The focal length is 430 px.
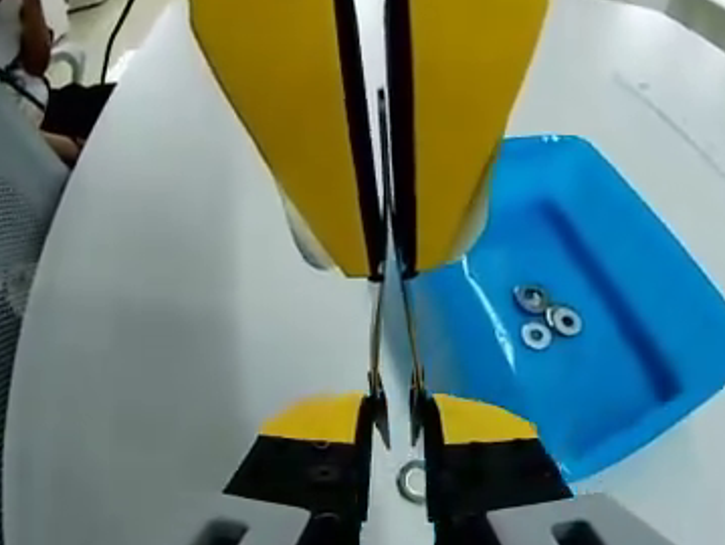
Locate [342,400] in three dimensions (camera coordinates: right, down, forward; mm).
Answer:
(-5, 32, 103)

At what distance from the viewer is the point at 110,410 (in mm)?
165

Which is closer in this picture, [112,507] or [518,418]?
[518,418]

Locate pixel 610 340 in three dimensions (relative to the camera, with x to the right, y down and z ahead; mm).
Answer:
(126, 40, 194)

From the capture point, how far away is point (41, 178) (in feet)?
0.800

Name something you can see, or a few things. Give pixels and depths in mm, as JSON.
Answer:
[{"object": "blue container", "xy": [673, 358], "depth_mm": 175}]

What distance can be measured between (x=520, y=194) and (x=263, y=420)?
190 millimetres

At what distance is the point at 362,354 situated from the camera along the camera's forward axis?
0.634ft

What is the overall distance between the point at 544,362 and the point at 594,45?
537mm

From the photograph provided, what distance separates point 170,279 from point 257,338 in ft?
0.203

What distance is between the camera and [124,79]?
362 mm

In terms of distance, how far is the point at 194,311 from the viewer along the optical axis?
20.3cm

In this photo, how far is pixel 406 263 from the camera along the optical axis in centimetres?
6.7

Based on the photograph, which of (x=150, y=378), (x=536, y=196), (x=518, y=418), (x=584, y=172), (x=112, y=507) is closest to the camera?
(x=518, y=418)

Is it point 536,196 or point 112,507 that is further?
point 536,196

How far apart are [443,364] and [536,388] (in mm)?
44

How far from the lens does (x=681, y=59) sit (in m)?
0.520

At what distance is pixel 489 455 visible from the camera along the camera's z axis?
0.078 meters
